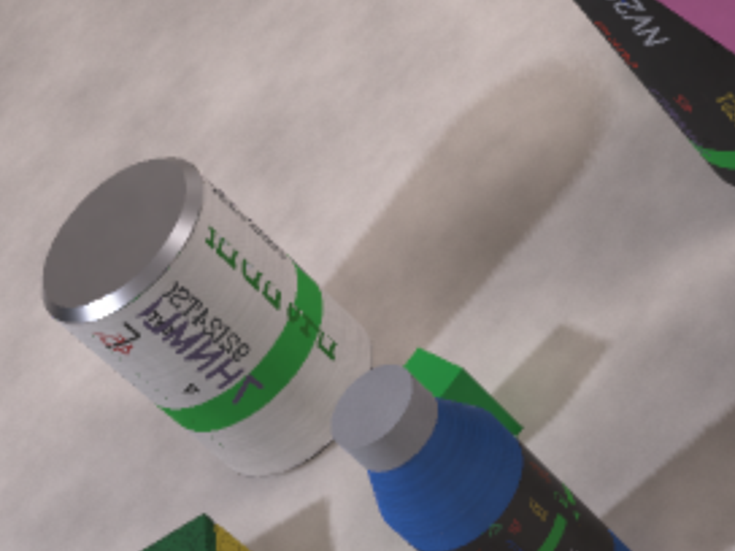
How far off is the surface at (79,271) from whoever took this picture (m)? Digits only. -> 0.880
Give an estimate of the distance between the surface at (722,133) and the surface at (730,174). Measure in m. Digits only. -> 0.026
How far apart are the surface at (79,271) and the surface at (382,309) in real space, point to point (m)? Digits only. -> 0.128
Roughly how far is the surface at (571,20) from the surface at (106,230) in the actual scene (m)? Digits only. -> 0.222
